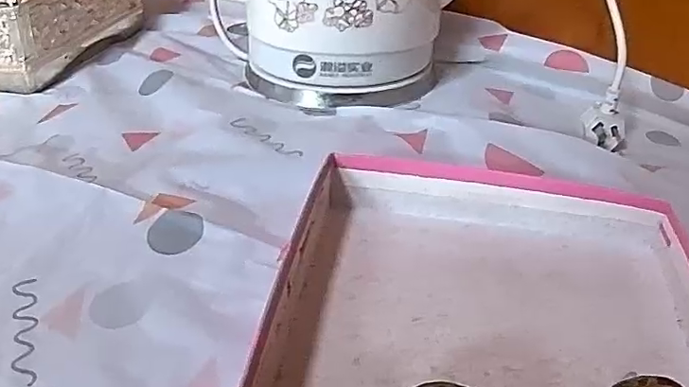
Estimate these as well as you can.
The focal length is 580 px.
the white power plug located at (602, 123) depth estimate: 38.7 cm.
